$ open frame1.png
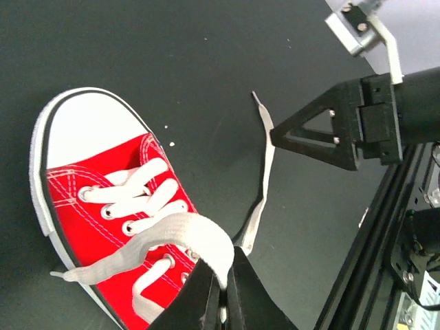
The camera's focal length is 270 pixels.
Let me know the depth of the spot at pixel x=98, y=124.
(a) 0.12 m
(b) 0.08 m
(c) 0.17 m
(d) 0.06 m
c
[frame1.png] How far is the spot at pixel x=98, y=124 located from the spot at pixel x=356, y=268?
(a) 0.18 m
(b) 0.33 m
b
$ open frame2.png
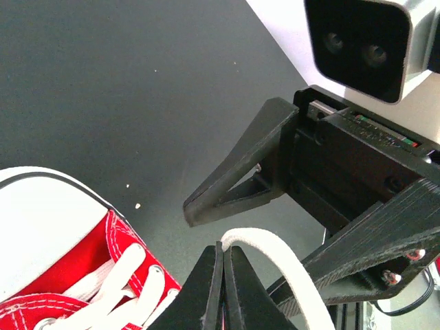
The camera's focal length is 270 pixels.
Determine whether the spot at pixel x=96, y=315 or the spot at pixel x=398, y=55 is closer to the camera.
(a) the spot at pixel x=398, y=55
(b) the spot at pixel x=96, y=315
a
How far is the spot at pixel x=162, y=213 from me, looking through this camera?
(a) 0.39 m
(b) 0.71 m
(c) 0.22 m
c
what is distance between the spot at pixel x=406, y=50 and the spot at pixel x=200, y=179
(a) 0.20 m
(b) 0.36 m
a
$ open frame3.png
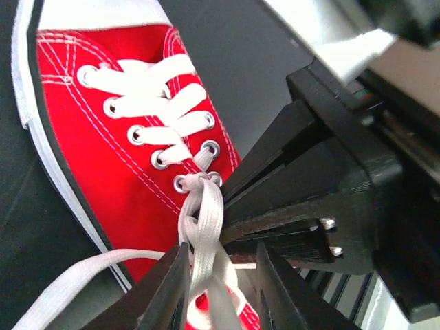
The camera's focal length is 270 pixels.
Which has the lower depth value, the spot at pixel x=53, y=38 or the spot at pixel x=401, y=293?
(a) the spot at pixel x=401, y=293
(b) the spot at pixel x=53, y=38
a
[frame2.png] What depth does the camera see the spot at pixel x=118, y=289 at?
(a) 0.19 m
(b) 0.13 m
b
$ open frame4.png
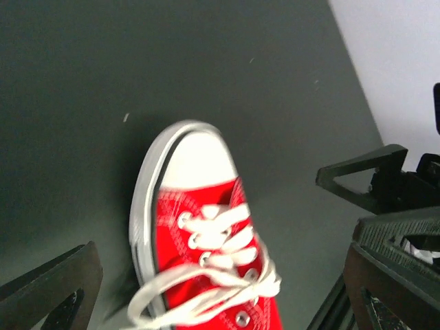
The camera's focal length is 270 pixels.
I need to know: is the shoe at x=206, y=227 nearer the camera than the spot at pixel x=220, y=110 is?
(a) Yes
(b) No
a
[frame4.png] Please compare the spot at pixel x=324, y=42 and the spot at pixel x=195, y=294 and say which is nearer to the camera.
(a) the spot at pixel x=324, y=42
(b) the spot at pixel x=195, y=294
b
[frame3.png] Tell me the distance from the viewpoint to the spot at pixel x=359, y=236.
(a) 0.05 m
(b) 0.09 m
b
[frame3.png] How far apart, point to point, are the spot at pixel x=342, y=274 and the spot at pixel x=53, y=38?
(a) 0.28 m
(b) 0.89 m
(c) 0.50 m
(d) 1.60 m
a
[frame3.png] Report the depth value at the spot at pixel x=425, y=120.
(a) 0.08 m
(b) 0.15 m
a
